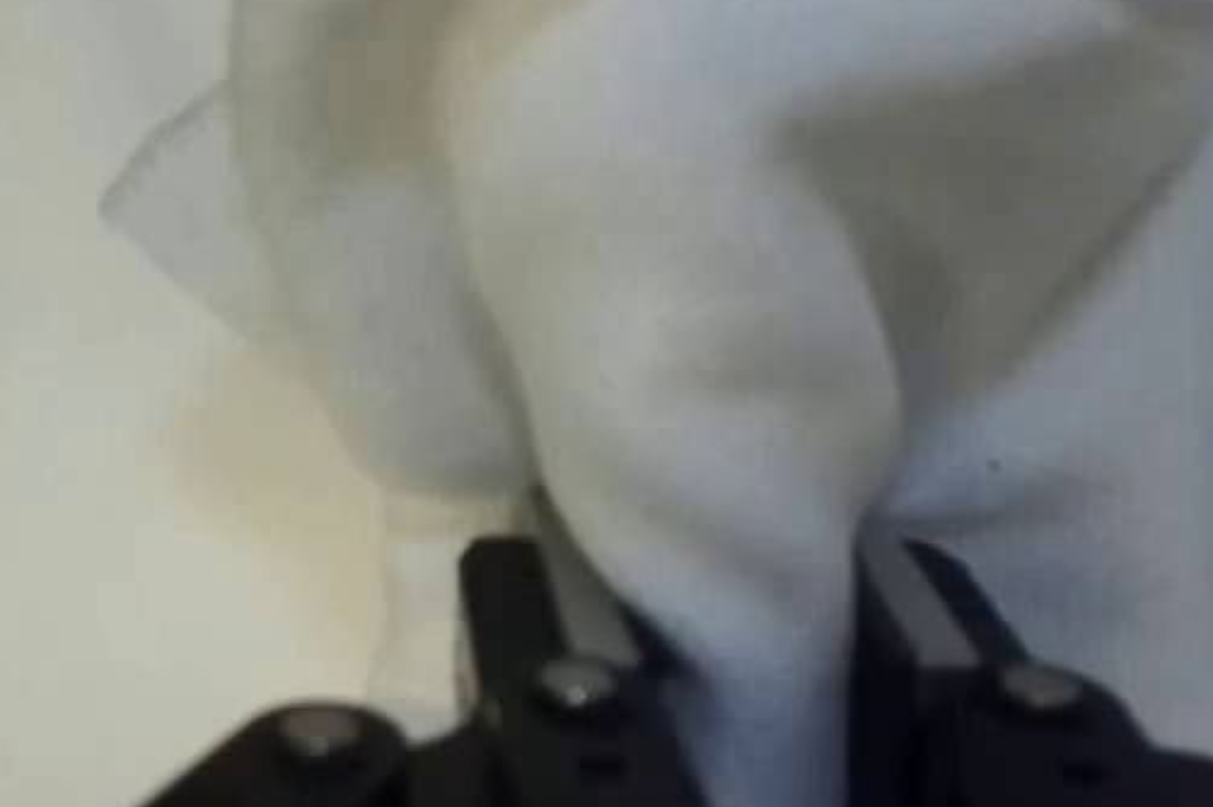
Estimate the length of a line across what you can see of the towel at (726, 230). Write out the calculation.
Actual size ≈ 10.8 cm
Endpoints: (110, 191), (1207, 262)
Size in the image = √((1207 - 110)² + (262 - 191)²) = 1099 px
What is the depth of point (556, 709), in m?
0.126
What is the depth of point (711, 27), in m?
0.139
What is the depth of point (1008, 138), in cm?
14.7
